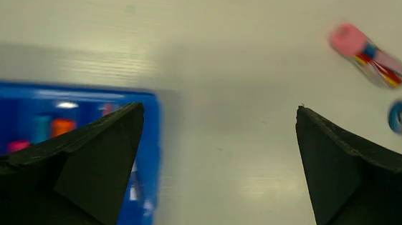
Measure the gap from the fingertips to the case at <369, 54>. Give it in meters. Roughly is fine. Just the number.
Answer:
0.35
